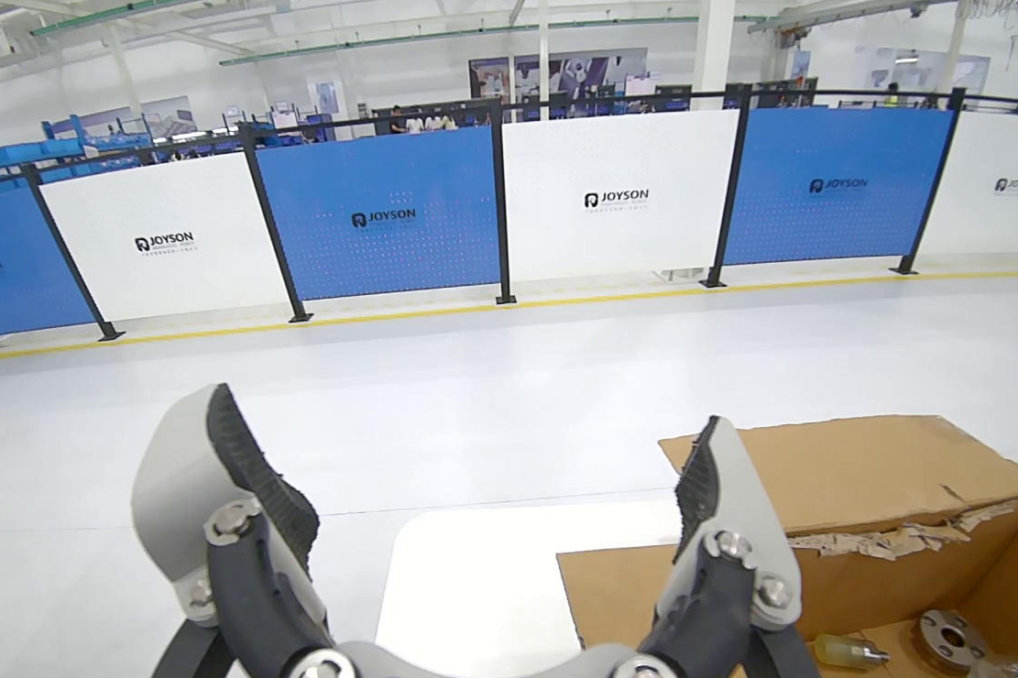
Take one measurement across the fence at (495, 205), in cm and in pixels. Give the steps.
Real size ≈ 116.2 cm
Endpoints: (488, 103), (502, 302)
Size in pixels = √((502 − 488)² + (302 − 103)²) = 199 px
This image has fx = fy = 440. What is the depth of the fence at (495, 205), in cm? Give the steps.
Depth = focal length × real size / size in pixels = 440 × 116.2 / 199 = 256.9 cm
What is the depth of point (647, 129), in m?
2.482
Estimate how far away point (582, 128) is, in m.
2.475
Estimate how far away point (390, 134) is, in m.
2.491
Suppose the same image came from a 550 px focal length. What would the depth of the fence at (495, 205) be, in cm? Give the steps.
Depth = focal length × real size / size in pixels = 550 × 116.2 / 199 = 321.2 cm
